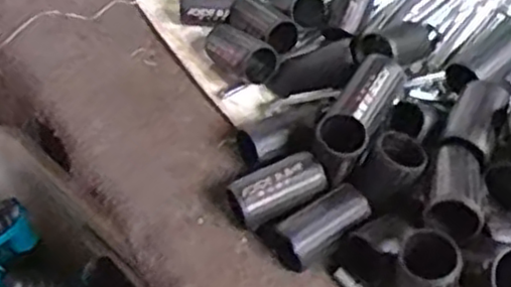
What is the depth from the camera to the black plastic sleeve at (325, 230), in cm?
44.8
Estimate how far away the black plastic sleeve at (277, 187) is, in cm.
47.0
